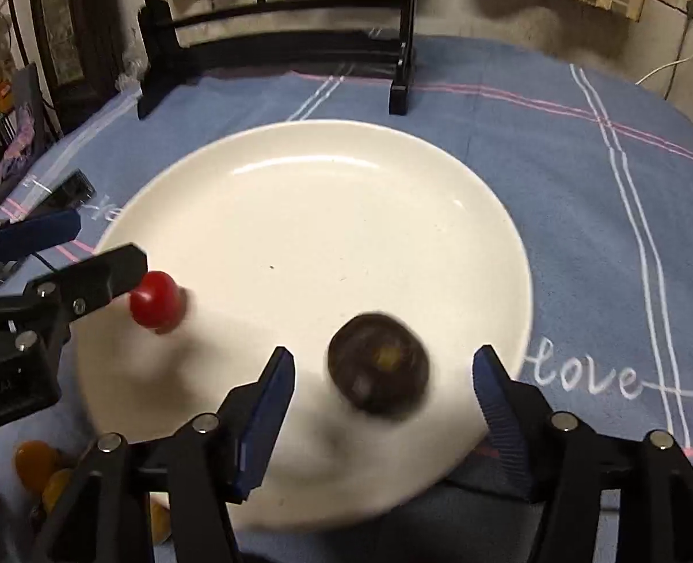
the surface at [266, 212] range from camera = 9 inches
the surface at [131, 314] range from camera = 7 inches
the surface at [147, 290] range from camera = 7 inches
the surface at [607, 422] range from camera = 5 inches
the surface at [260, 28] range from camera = 36 inches
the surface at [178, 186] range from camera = 9 inches
